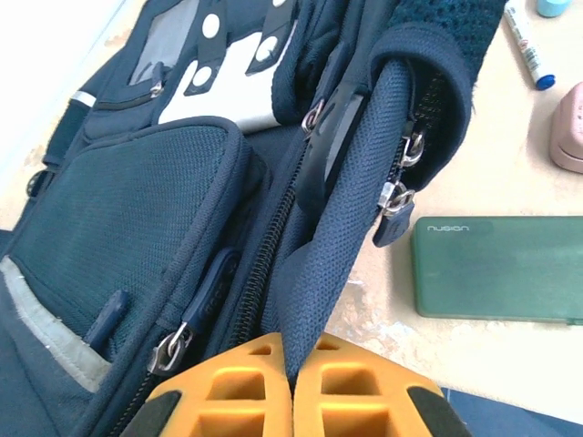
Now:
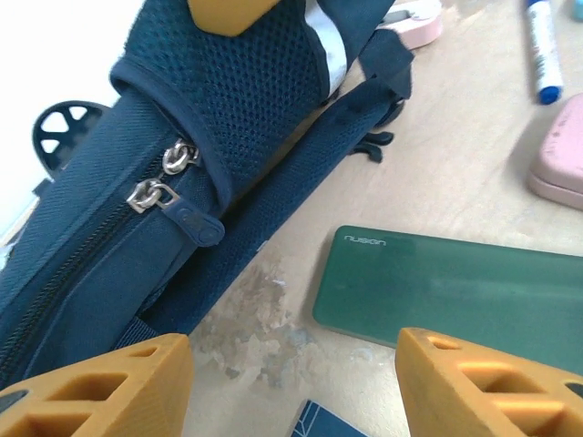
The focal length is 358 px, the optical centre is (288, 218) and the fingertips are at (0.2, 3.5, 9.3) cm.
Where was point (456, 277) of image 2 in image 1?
[539, 248]
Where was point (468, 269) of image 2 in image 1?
[546, 239]
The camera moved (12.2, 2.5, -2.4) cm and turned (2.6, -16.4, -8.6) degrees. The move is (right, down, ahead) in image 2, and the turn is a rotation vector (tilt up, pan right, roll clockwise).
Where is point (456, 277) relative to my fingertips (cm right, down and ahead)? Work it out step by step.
In image 1: (539, 248)
Lens distortion: small
Corrected for the turn = (539, 248) rotated by (-2.6, 16.4, 8.6) degrees = (728, 335)
Shift in x = 728 − 456 = 272 px
Pixels from centre = 728 − 288 = 440 px
Depth = (focal length × move right − pixels from centre × move ahead) / shift = (358 × 12.2 − 440 × (-2.4)) / 272 = (4367.6 − (-1056)) / 272 = 5423.6 / 272 = 19.9 cm
Right of the camera = (x − centre x) × depth / focal length = (456 − 288) × 19.9 / 358 = 9.3 cm
Down from the camera = (y − centre y) × depth / focal length = (277 − 218) × 19.9 / 358 = 3.3 cm
From the fingertips = (right, down, depth) − fingertips = (9.3, 3.3, 19.9) − (0.2, 3.5, 9.3) = (9.1, -0.2, 10.6) cm
Between the fingers? no
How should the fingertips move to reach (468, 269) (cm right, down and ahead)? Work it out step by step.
In image 1: (546, 239)
Lens distortion: small
Corrected for the turn = (546, 239) rotated by (-2.6, 16.4, 8.6) degrees = (741, 325)
Shift in x = 741 − 468 = 273 px
Pixels from centre = 741 − 288 = 453 px
Depth = (focal length × move right − pixels from centre × move ahead) / shift = (358 × 12.2 − 453 × (-2.4)) / 273 = (4367.6 − (-1087.2)) / 273 = 5454.8 / 273 = 20.0 cm
Right of the camera ≈ 10.2 cm
Down from the camera ≈ 2.8 cm
From the fingertips = (right, down, depth) − fingertips = (10.2, 2.8, 20.0) − (0.2, 3.5, 9.3) = (10.0, -0.7, 10.7) cm
Between the fingers? no
